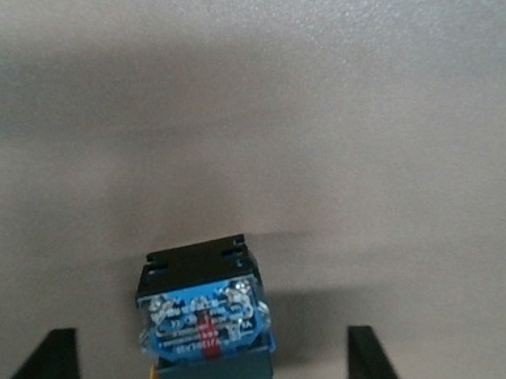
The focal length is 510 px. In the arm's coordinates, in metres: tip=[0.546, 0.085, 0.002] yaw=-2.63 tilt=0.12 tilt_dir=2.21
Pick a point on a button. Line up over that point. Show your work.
Button: pixel (206, 331)
Where the gripper would land: (212, 340)
Error right in the image ~ 0.000 m
Error up in the image ~ 0.018 m
Image right, in the arm's axes = (cos(yaw), sin(yaw)) = (cos(-2.63), sin(-2.63)) = (-0.872, -0.490)
Image up, in the arm's axes = (-sin(yaw), cos(yaw)) = (0.490, -0.872)
Move = error right * image right + error up * image up = 0.000 * (-0.872, -0.490) + 0.018 * (0.490, -0.872) = (0.009, -0.016) m
New position = tip + move = (0.546, 0.085) + (0.009, -0.016) = (0.555, 0.069) m
Length of the move = sqrt(0.009**2 + (-0.016)**2) = 0.018 m
Lined up before the move (within 0.02 m)? 0.018 < 0.02, so yes
